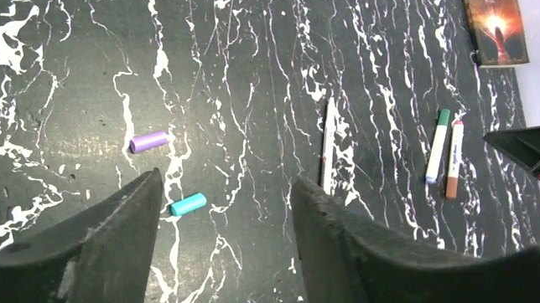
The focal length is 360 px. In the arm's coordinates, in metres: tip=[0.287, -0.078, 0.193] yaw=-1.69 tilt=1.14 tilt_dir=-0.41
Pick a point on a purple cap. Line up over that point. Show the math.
Purple cap: at (142, 142)
Where the gripper would land: (115, 190)
Error right in the image ≈ 0.018 m
Error up in the image ≈ 0.040 m
Image right, in the arm's axes = (cos(yaw), sin(yaw)) = (cos(-1.69), sin(-1.69)) = (-0.119, -0.993)
Image up, in the arm's axes = (-sin(yaw), cos(yaw)) = (0.993, -0.119)
Move = error right × image right + error up × image up = 0.018 × (-0.119, -0.993) + 0.040 × (0.993, -0.119) = (0.038, -0.023) m
New position = tip + move = (0.287, -0.078) + (0.038, -0.023) = (0.325, -0.101) m
Length of the move = √(0.038² + (-0.023)²) = 0.044 m
Lined up before moving (within 0.02 m)? 0.044 ≥ 0.02, so no
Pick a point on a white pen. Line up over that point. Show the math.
White pen: at (328, 146)
Where the gripper would land: (115, 190)
Error right in the image ≈ 0.235 m
Error up in the image ≈ 0.054 m
Image right, in the arm's axes = (cos(yaw), sin(yaw)) = (cos(-1.69), sin(-1.69)) = (-0.119, -0.993)
Image up, in the arm's axes = (-sin(yaw), cos(yaw)) = (0.993, -0.119)
Move = error right × image right + error up × image up = 0.235 × (-0.119, -0.993) + 0.054 × (0.993, -0.119) = (0.026, -0.240) m
New position = tip + move = (0.287, -0.078) + (0.026, -0.240) = (0.313, -0.318) m
Length of the move = √(0.026² + (-0.240)²) = 0.241 m
Lined up before moving (within 0.02 m)? 0.241 ≥ 0.02, so no
